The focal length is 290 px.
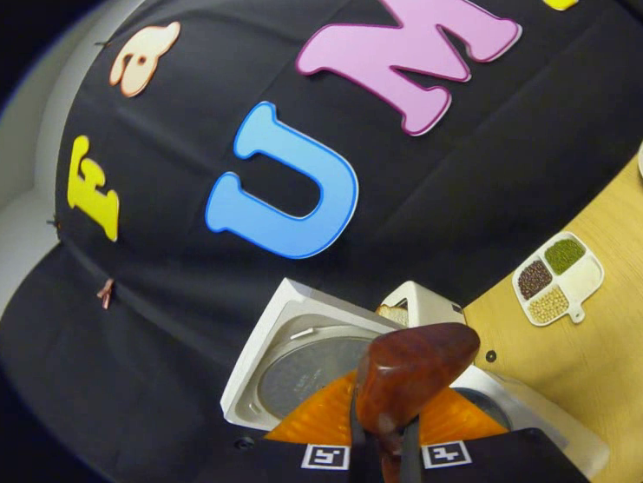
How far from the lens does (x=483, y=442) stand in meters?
0.052

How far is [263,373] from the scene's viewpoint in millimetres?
253

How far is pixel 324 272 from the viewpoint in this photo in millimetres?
629

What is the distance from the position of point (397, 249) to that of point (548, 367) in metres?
0.389

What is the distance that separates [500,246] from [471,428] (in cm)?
55.6

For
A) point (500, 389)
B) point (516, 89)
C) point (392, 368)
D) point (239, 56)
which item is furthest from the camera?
point (239, 56)

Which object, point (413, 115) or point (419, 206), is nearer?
point (413, 115)

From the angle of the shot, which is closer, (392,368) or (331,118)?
(392,368)

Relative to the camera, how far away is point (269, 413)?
0.870 feet

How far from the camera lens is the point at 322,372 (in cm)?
27.0

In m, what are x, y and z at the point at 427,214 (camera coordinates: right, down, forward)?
(0.202, -0.061, 0.509)

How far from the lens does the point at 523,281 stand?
411 mm

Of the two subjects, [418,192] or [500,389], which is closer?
[500,389]

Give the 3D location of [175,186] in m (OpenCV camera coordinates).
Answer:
(-0.348, -0.143, 0.581)

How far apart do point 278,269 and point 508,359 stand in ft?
1.724

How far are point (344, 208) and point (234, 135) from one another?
0.275 meters

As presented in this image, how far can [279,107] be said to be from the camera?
454 mm

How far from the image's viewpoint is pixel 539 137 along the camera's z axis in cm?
37.2

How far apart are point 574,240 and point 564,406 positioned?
319 millimetres

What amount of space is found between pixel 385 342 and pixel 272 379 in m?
0.227

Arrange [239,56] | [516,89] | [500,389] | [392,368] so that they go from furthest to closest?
[239,56], [516,89], [500,389], [392,368]

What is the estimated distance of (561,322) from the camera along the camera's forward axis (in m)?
0.293

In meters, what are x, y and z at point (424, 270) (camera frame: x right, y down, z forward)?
(0.222, 0.072, 0.573)
